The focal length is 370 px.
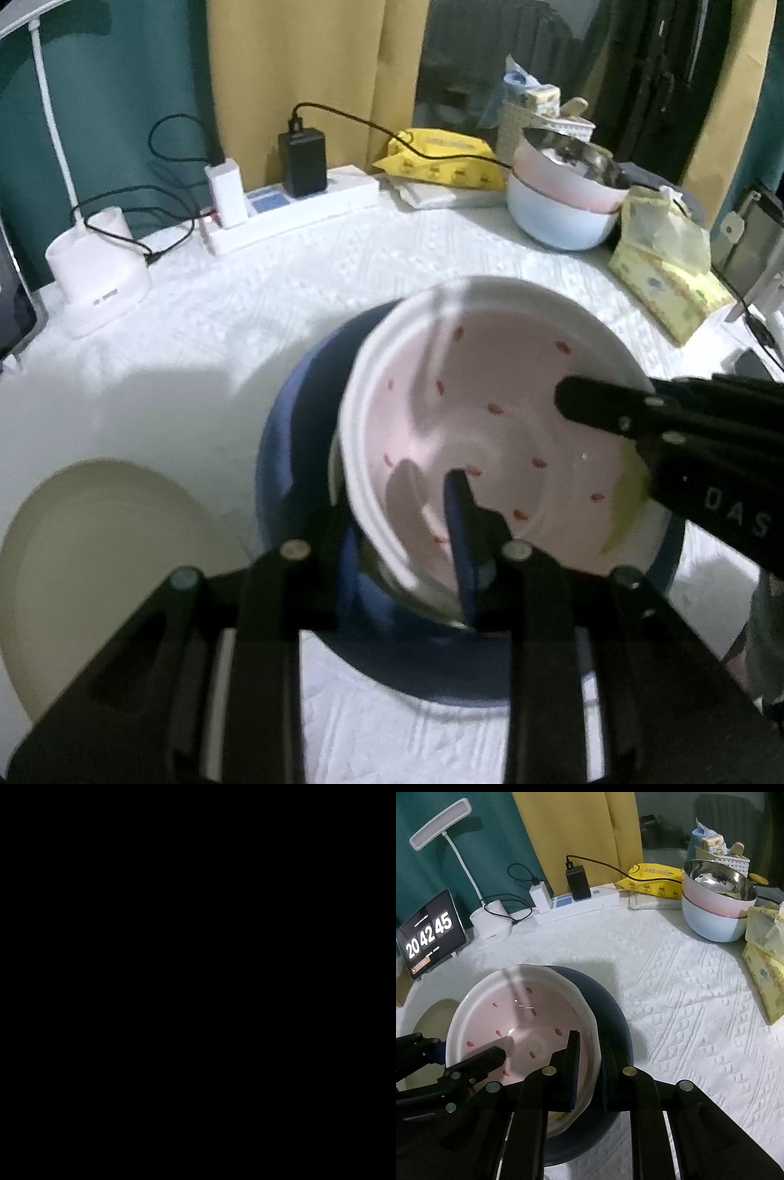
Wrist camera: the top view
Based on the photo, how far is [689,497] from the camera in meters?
0.061

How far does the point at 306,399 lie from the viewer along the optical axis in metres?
0.137

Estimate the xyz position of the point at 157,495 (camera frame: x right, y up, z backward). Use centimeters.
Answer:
(-12.0, -5.3, -15.6)

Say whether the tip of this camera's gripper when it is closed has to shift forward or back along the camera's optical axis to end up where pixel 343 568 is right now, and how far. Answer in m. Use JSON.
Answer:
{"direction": "back", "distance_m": 0.052}

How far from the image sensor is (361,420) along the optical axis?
0.096 meters

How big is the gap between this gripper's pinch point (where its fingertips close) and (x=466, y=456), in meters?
0.034

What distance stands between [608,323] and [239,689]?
341 mm

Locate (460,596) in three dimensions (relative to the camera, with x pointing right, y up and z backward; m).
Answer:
(0.015, -0.046, -0.074)

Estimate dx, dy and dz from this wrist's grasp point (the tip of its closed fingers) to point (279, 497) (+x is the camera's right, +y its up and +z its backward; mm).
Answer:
(-40, 0, 17)

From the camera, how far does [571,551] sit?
119 mm

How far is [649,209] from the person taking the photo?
23.8 cm

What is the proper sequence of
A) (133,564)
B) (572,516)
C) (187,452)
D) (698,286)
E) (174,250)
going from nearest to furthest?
(572,516)
(133,564)
(187,452)
(698,286)
(174,250)

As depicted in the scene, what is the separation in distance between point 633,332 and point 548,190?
14.8 cm

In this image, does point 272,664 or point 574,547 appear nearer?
point 272,664

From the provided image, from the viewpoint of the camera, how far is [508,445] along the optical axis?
0.153 metres

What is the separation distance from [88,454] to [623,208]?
0.482 metres

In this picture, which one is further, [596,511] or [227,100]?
[227,100]

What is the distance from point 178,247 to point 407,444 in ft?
1.117

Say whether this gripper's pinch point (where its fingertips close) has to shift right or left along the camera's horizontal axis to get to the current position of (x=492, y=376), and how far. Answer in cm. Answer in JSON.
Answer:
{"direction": "right", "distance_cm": 3.8}

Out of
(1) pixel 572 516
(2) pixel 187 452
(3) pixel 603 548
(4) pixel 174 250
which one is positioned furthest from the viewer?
(4) pixel 174 250

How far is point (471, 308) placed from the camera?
133 mm

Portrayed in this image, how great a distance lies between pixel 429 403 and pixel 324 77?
1.165ft

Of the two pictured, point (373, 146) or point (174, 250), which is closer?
point (174, 250)

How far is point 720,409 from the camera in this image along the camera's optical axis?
0.105 meters

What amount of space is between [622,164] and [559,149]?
0.202m

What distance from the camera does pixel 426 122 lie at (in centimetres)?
59.9

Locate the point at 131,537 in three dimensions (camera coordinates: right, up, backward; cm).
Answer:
(-14.6, -8.1, -15.8)
